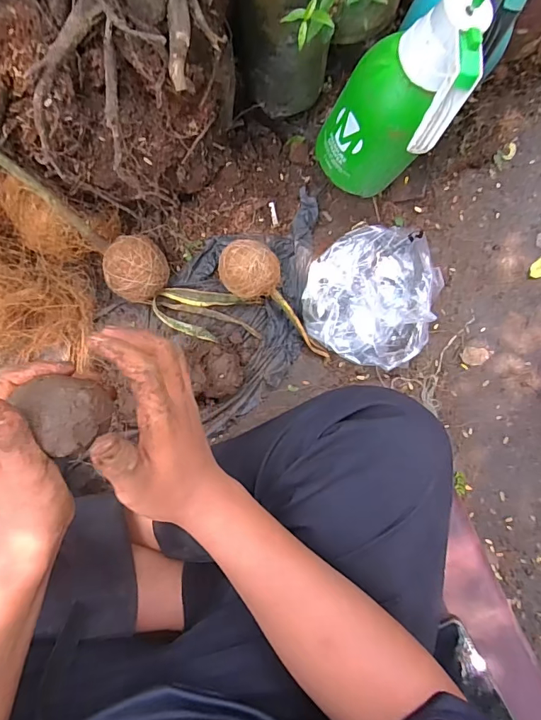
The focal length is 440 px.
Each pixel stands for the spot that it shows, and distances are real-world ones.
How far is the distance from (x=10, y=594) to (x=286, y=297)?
1.564 ft

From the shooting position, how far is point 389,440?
1.197ft

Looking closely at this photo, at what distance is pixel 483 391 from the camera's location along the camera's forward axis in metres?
0.650

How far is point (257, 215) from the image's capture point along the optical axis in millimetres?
661

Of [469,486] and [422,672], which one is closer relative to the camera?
[422,672]

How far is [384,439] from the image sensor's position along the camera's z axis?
1.196 feet

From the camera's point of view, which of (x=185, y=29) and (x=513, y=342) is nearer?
(x=185, y=29)

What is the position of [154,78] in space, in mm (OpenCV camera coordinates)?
(-113, -276, 435)

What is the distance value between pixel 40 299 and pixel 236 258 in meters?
0.258

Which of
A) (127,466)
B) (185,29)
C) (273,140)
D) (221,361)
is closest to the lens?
(127,466)

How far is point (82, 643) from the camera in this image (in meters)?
0.410

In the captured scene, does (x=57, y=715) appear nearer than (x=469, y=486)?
Yes

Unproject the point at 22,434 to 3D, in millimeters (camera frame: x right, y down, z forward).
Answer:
(-145, 44, 259)

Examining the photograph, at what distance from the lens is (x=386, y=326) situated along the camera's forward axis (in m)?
0.638

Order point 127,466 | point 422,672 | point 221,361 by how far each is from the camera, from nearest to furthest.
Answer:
point 127,466, point 422,672, point 221,361

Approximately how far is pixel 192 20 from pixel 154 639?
1.986 ft

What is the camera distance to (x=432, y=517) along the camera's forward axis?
37.1cm

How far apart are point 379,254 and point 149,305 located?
0.348 metres

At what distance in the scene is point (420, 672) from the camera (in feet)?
1.037

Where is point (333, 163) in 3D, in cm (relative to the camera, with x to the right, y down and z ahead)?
(8.6, -27.0, 61.0)

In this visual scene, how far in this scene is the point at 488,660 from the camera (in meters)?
0.487

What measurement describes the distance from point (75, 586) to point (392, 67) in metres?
0.625

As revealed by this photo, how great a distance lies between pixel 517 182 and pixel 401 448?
57.1 cm
